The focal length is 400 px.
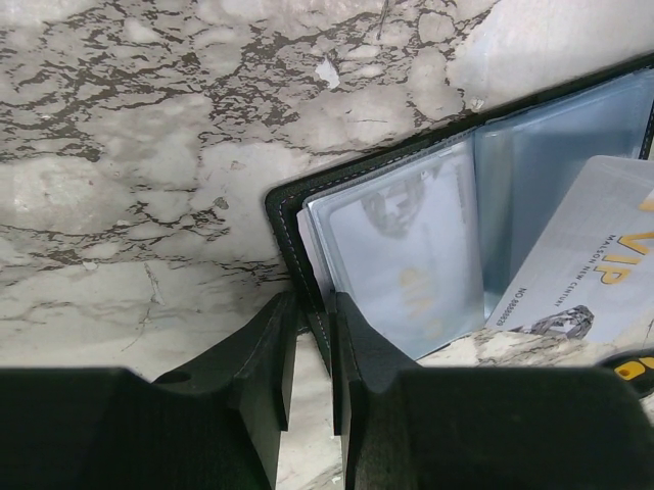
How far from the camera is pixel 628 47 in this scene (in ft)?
0.475

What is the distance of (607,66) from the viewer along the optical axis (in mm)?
146

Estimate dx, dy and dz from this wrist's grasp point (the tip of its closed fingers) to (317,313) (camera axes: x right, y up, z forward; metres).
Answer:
(0.002, -0.006, 0.005)

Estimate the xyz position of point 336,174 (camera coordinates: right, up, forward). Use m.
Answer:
(0.002, 0.025, 0.130)

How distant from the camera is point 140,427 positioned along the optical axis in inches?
1.60

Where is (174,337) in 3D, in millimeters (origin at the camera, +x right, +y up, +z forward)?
(-57, -32, 145)

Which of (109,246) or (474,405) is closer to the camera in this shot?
(474,405)

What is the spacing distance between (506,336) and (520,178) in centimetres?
10.7

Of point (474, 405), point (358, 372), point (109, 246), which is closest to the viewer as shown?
point (474, 405)

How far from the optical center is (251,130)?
11.6 centimetres

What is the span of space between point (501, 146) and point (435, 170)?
24mm

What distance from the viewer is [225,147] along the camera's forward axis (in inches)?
4.57

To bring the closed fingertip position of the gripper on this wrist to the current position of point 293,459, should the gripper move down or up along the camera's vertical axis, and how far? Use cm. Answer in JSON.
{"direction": "down", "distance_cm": 9.3}

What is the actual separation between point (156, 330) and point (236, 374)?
0.081 meters

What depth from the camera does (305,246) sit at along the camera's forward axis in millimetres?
136

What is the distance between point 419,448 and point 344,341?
0.063 metres

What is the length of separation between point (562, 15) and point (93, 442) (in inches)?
6.48

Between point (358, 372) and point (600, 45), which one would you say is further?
point (600, 45)

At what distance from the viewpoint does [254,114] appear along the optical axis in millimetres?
114

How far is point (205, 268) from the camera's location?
0.442 feet

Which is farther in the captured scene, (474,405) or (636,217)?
(636,217)

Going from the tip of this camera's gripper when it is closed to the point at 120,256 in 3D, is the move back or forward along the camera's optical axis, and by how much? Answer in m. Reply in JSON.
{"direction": "back", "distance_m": 0.026}

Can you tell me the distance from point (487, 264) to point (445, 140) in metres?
0.059

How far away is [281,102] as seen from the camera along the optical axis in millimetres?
115

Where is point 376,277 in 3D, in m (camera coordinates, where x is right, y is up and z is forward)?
(0.017, -0.010, 0.150)

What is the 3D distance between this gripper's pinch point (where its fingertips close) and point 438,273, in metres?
0.052

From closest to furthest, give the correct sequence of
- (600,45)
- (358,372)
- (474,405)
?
1. (474,405)
2. (358,372)
3. (600,45)
